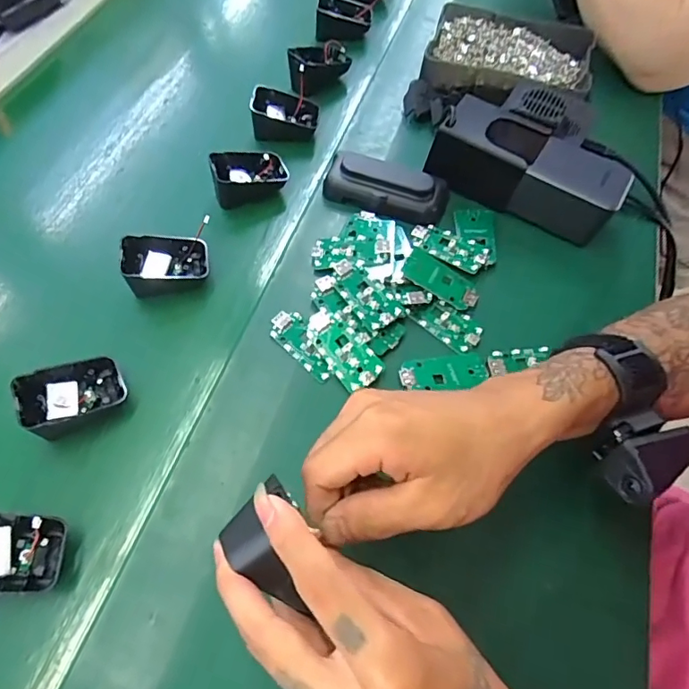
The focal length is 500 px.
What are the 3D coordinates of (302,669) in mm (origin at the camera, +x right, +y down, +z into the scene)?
(-18, 128, 205)

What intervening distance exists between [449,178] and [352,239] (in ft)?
0.38

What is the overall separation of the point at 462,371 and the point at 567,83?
1.145 ft

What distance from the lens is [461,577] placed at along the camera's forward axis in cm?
33.1

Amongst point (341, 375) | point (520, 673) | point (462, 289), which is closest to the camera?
point (520, 673)

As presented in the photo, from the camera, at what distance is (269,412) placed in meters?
0.36

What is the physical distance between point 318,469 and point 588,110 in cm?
43.9

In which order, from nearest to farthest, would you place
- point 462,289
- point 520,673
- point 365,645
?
point 365,645
point 520,673
point 462,289

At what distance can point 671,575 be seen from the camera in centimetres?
41.4

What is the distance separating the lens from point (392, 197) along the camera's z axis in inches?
17.43

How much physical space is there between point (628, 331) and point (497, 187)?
0.18m

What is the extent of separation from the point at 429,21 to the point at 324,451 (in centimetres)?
59.2

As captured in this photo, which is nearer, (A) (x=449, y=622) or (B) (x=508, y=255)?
(A) (x=449, y=622)

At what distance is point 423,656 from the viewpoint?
8.08 inches

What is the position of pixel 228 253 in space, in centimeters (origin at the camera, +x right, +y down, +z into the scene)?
(-10.8, -8.4, 44.9)

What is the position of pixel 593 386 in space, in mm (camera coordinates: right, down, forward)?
(132, 21, 292)

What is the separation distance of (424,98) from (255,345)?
319 millimetres

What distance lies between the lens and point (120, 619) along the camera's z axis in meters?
0.28

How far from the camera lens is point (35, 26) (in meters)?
0.61

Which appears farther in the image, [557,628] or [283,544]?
[557,628]

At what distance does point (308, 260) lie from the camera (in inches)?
16.49

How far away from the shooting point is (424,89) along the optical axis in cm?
51.0
